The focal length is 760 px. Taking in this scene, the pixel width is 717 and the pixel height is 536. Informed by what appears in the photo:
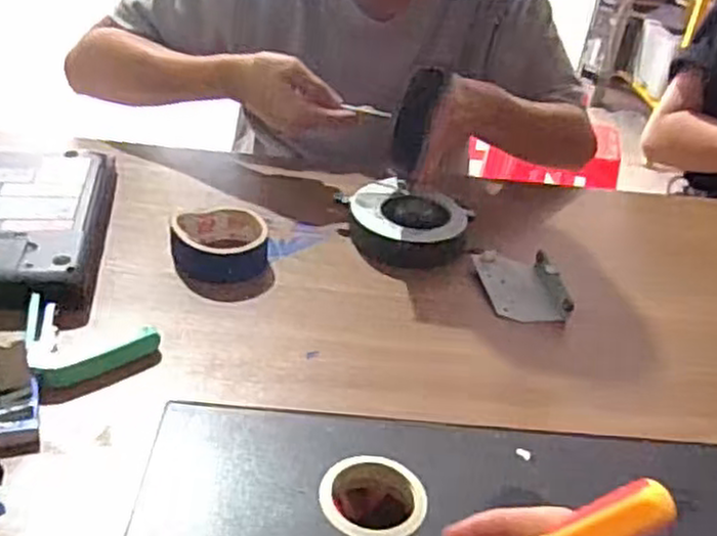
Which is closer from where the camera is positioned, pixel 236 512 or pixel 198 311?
pixel 236 512

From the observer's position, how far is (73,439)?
51.3cm

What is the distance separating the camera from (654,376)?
64.2cm

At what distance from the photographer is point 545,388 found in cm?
63.1

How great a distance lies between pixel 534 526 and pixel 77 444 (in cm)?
33.9

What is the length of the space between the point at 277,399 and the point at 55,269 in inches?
8.33

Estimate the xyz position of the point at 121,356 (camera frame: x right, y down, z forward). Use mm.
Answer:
(-179, 67, 576)

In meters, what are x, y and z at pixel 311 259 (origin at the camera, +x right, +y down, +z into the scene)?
(-0.044, -0.008, 0.719)

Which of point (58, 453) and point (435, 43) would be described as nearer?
point (58, 453)

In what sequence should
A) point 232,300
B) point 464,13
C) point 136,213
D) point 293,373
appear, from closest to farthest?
point 293,373 < point 232,300 < point 136,213 < point 464,13

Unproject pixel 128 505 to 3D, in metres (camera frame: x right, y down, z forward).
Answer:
(-0.143, 0.148, 0.475)

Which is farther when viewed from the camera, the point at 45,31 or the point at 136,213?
the point at 45,31

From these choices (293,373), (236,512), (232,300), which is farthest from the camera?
(232,300)

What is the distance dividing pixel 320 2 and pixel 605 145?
1206 mm

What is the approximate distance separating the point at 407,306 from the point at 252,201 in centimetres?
23.7

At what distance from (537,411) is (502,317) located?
10.5 cm

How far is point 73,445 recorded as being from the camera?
1.672 feet

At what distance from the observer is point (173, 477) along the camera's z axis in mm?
499

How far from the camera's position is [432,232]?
29.36 inches

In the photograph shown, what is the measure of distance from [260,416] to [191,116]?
2.294 ft

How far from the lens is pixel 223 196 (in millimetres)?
811

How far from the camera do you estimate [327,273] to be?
2.314 ft

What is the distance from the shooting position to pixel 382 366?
622 millimetres
